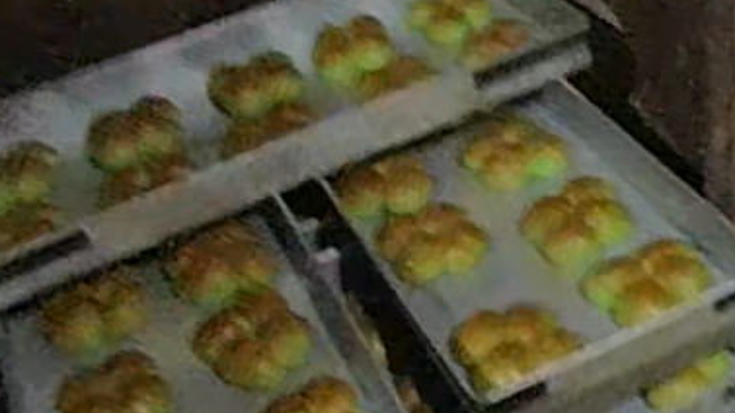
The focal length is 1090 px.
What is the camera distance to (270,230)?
1.335 m

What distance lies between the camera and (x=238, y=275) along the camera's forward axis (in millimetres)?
1307

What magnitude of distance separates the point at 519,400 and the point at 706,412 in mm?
286

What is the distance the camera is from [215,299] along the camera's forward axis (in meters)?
1.285

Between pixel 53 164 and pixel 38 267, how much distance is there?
0.627 feet

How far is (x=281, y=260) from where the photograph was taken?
4.311 feet

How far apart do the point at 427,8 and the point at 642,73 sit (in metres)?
0.310

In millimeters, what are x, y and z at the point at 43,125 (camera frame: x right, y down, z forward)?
(-409, -103, 1453)

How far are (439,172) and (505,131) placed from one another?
0.348 feet

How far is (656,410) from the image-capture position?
1168 mm

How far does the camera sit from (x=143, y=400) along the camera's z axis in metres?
1.173

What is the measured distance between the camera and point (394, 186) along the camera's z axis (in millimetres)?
1352

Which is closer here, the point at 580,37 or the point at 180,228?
the point at 180,228

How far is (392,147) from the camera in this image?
1.389 meters

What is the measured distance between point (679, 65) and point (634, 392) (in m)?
0.475

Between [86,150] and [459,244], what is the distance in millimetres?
518

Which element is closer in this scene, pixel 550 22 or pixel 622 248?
pixel 622 248

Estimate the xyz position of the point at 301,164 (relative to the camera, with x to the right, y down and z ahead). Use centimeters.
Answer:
(-8.1, -5.2, 137.3)

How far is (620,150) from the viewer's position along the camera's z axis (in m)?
1.336

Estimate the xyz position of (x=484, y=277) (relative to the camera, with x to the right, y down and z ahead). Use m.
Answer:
(0.133, 0.081, 1.235)

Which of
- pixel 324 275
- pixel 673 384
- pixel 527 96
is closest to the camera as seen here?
pixel 673 384

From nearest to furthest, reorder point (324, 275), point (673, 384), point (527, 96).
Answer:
point (673, 384) → point (324, 275) → point (527, 96)

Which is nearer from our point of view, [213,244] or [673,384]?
[673,384]
